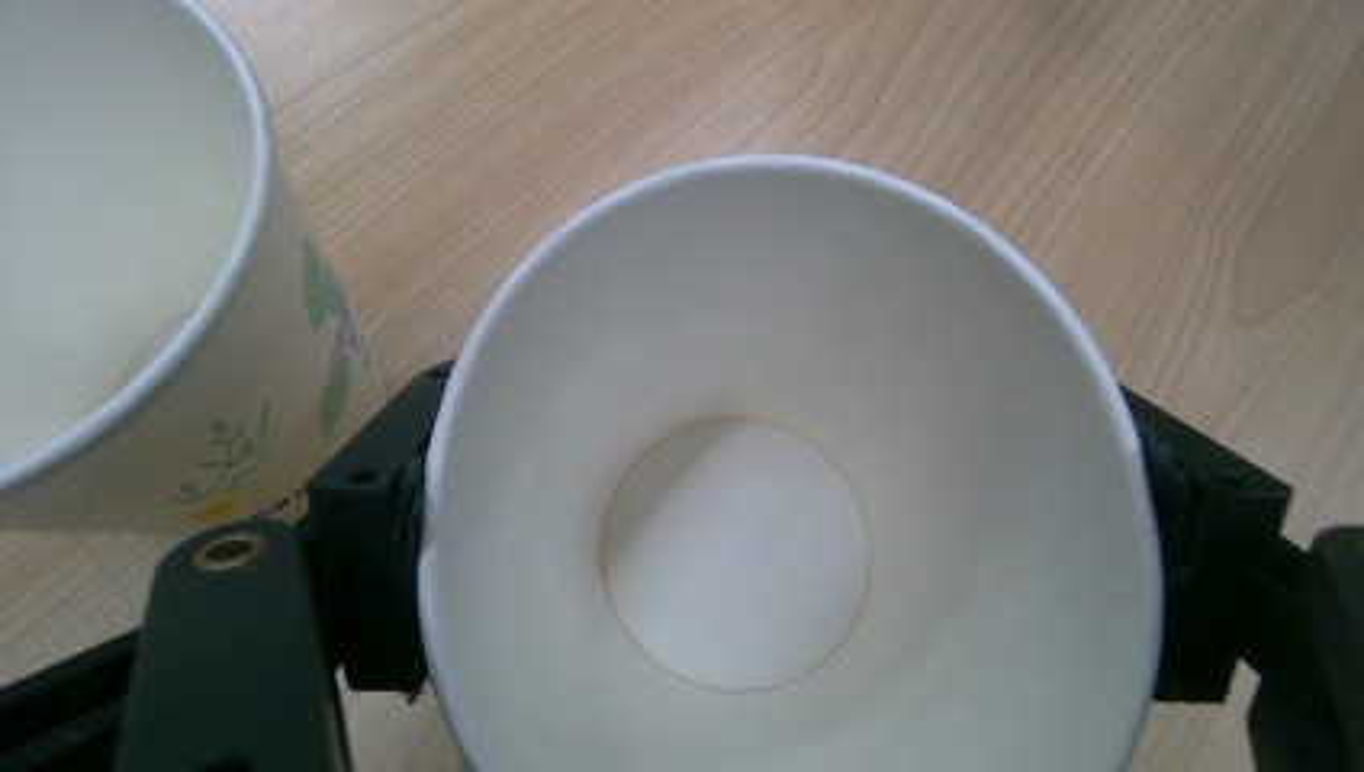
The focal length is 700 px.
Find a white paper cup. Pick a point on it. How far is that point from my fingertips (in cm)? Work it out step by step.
Where the fingertips would meet: at (744, 398), depth ≈ 11.2 cm
White paper cup: at (789, 484), depth ≈ 13.5 cm
Ahead = object depth - fingertip depth = 13.5 - 11.2 = 2.3 cm
Right of the fingertips ≈ 1.1 cm
Down from the fingertips ≈ 1.7 cm
Distance = √(ahead² + right² + down²) = √(2.3² + 1.1² + 1.7²) = 3.1 cm
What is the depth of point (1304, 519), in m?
0.162
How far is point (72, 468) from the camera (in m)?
0.068
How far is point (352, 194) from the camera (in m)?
0.165
